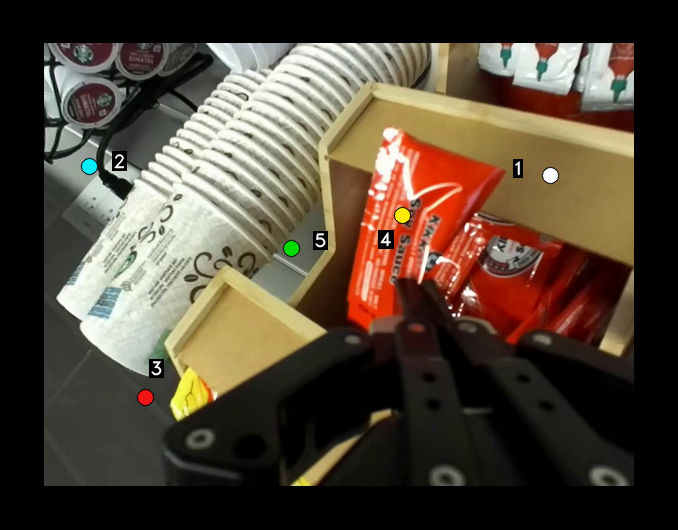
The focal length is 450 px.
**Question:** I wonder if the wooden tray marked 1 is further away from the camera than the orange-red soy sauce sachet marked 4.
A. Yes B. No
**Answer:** A.

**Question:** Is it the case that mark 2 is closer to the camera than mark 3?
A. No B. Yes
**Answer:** A.

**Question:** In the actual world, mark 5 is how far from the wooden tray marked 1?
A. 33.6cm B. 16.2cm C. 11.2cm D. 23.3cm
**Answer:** A.

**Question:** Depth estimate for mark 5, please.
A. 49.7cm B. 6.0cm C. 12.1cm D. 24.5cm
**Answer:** A.

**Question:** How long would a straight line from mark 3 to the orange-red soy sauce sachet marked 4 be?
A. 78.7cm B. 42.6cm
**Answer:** B.

